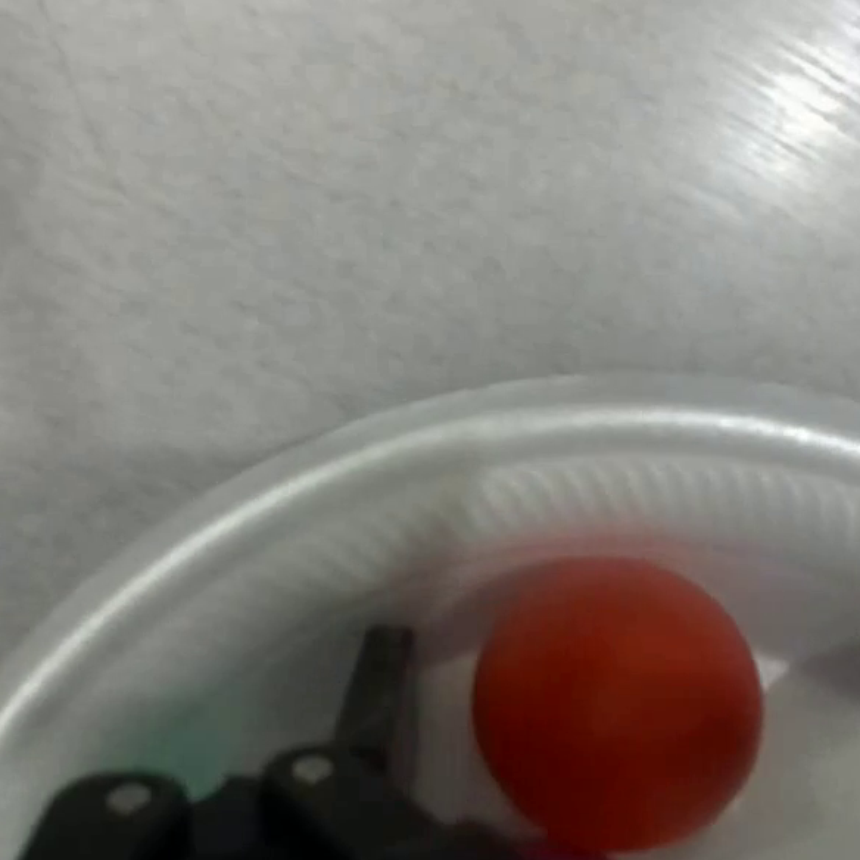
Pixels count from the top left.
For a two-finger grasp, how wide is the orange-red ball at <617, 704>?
0.043 meters
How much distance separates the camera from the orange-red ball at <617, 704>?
0.148 meters
